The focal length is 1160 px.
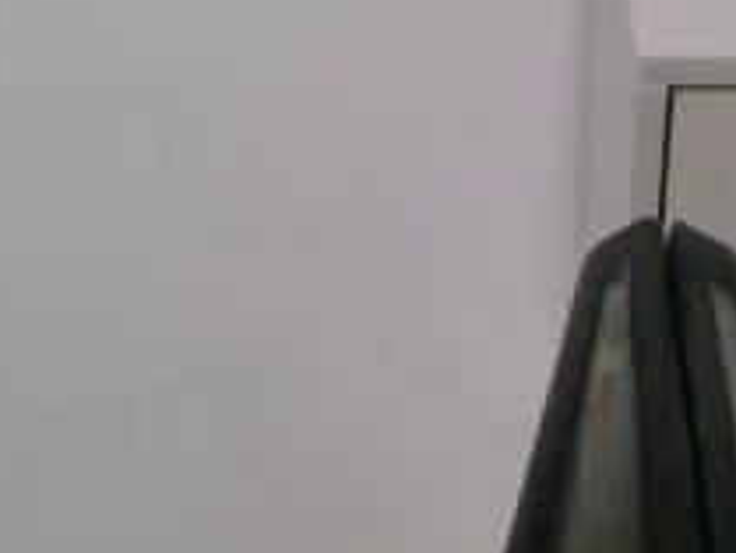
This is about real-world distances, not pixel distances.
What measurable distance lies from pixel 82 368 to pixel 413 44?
0.300m

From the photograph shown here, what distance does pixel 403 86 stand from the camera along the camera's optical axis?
598 millimetres

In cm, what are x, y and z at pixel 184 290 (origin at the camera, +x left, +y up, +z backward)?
(10.4, -0.9, -69.2)

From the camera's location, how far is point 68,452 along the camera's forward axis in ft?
2.568

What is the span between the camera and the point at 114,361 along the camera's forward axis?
2.400ft

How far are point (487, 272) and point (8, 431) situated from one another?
33.1cm

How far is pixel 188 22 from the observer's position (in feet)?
1.950

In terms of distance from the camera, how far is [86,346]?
0.725 meters

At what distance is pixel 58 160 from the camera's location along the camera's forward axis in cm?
64.8

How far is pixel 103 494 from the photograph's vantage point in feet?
2.647

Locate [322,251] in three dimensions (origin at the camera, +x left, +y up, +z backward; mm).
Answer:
(25, 13, -666)

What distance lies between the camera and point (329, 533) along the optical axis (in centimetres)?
81.4

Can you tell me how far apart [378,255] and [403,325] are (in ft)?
0.171

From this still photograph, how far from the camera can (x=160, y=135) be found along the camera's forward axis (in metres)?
0.633

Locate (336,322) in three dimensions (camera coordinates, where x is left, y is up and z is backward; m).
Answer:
(0.018, -0.028, -0.695)

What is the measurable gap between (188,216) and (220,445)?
0.581ft
